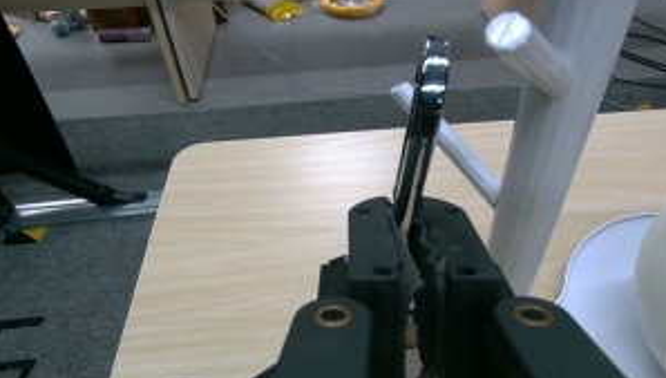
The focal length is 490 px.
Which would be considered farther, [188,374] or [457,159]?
[188,374]

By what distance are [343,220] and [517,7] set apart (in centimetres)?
165.1

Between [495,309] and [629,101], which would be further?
[629,101]

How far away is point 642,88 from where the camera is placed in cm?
156.0

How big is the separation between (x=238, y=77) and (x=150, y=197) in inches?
25.18

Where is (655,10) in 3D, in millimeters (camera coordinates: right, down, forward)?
(1257, -697, 1818)

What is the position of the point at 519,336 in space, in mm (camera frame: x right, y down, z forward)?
(26, 20, 65)

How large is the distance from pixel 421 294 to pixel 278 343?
0.21 metres

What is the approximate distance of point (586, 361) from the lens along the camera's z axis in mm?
59

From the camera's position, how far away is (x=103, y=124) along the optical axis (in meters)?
1.58

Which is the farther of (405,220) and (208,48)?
(208,48)

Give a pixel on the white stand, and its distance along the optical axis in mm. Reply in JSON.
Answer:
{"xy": [571, 92], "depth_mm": 117}

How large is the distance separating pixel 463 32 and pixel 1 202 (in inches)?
65.83

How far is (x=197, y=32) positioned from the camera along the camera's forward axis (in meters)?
1.73

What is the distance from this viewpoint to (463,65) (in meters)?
1.77

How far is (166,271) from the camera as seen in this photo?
0.32 metres

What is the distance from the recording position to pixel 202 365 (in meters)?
0.27

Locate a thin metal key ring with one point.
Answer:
[423, 119]

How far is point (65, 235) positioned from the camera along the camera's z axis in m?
1.23
